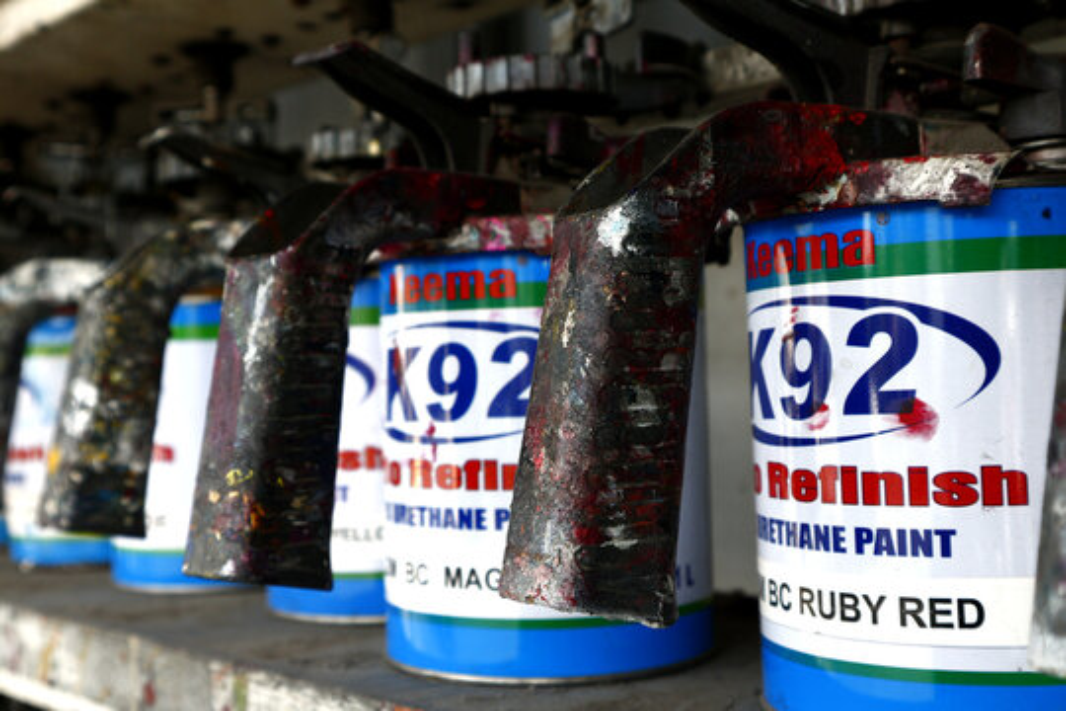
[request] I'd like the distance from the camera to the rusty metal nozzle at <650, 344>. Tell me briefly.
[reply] Close to 46.8 centimetres.
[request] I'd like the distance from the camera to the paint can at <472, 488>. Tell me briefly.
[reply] Close to 59.4 centimetres.
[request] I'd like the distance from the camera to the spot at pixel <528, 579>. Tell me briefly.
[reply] Close to 46.6 centimetres.
